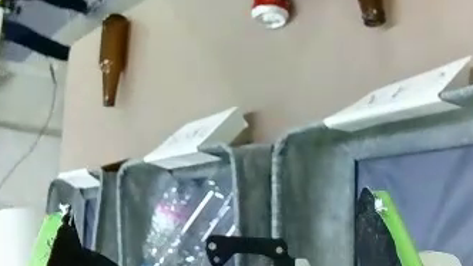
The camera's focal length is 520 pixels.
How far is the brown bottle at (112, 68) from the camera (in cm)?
107.4
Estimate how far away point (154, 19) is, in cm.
99.8
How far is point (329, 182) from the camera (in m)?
0.565
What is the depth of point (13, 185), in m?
3.026
